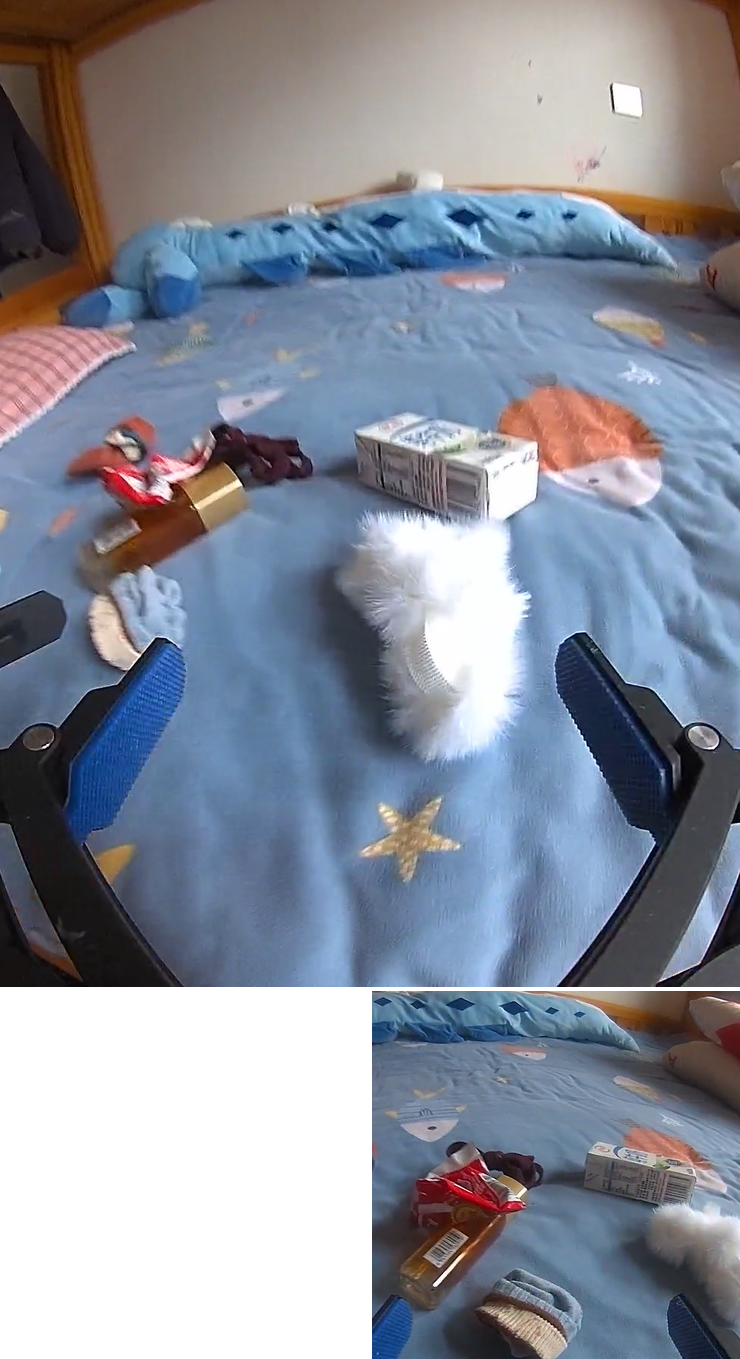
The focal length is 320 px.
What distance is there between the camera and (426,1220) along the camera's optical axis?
0.208 metres

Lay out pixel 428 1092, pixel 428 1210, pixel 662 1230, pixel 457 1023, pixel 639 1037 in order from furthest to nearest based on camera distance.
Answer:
pixel 639 1037 → pixel 457 1023 → pixel 428 1092 → pixel 662 1230 → pixel 428 1210

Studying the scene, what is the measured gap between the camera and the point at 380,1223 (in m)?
0.228

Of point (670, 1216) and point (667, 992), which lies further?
point (667, 992)

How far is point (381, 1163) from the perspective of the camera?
0.984 feet

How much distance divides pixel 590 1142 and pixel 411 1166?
223mm

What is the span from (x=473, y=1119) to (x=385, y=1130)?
4.74 inches

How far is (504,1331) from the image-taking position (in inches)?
5.80

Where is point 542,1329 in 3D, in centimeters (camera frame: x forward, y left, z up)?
(14.9, 0.6, -7.9)

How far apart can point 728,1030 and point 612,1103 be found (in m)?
0.521

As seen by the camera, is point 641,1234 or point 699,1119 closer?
point 641,1234

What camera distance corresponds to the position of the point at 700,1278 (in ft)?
0.716

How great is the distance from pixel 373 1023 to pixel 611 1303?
0.994 metres

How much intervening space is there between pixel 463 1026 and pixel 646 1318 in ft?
3.176

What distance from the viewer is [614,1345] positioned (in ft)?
0.576

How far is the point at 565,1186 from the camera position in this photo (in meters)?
0.314

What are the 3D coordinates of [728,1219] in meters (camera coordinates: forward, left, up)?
(0.223, -0.136, -0.032)

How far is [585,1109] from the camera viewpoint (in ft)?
1.743

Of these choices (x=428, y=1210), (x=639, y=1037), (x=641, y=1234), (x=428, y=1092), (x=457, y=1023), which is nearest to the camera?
(x=428, y=1210)

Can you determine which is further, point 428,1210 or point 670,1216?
point 670,1216

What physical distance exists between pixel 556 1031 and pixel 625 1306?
1.033m

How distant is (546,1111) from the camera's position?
0.492 meters

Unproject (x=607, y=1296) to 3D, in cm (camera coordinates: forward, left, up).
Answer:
(20.7, -3.6, -8.3)
